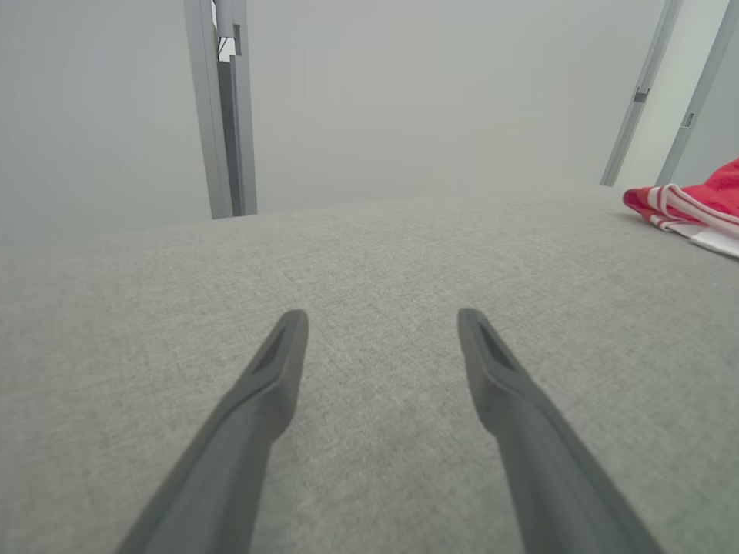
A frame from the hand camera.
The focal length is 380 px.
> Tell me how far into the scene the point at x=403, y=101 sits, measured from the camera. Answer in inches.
24.2
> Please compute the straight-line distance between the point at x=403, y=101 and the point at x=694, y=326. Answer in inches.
21.4
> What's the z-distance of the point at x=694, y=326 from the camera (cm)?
18.1
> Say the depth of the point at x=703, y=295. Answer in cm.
21.6
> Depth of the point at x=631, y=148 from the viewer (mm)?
983
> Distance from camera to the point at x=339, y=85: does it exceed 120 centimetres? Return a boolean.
false
